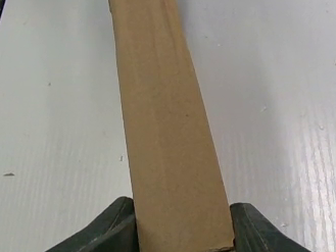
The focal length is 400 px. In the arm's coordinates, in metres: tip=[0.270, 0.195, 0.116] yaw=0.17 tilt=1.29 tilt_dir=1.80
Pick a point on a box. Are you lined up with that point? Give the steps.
Box: pixel (165, 125)
Going straight down, the gripper lands at: (184, 212)
Error right in the image ≈ -0.002 m
Error up in the image ≈ 0.026 m
Image right, in the arm's axes = (cos(yaw), sin(yaw)) = (cos(0.17), sin(0.17)) = (0.986, 0.169)
Image up, in the arm's axes = (-sin(yaw), cos(yaw)) = (-0.169, 0.986)
Move = error right * image right + error up * image up = -0.002 * (0.986, 0.169) + 0.026 * (-0.169, 0.986) = (-0.006, 0.025) m
Goal = tip + move = (0.270, 0.195) + (-0.006, 0.025) = (0.264, 0.220) m
Distance to move = sqrt((-0.006)^2 + 0.025^2) = 0.026 m
Lined up (within 0.02 m)? 0.026 >= 0.02, so no
